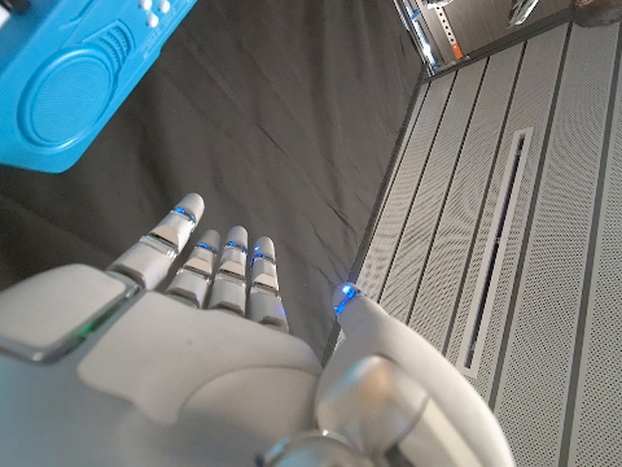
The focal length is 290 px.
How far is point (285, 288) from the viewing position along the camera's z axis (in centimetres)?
67.4

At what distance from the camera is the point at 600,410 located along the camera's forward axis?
0.948 meters

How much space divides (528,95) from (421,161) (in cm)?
55.3

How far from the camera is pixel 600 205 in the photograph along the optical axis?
1.204m

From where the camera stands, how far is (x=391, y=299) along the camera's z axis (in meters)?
1.515

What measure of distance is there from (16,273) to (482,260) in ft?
5.051

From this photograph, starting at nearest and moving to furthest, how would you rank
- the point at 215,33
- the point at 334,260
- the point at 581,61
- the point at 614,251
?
the point at 215,33 → the point at 334,260 → the point at 614,251 → the point at 581,61

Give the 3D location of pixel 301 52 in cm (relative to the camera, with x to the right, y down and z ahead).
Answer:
(-2.9, -41.9, 73.2)

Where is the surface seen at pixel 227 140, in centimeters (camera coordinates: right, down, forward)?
(-17.4, -17.5, 57.7)

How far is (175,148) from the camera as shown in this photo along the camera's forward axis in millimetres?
500

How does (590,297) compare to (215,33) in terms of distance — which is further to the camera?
(590,297)

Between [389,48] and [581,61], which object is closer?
[389,48]

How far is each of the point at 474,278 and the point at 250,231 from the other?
114.0 cm

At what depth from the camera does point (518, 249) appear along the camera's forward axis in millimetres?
1303

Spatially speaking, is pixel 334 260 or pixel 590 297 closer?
pixel 334 260

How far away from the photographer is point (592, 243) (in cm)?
116.0

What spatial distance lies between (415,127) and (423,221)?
2.328ft

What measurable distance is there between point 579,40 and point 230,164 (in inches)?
76.29

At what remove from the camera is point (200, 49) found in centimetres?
54.3

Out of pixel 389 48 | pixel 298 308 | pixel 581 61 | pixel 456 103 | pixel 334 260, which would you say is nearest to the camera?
pixel 298 308

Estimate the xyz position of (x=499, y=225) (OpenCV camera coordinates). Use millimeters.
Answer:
(838, -33, 1398)

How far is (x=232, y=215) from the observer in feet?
1.900

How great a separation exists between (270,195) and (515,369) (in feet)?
3.560
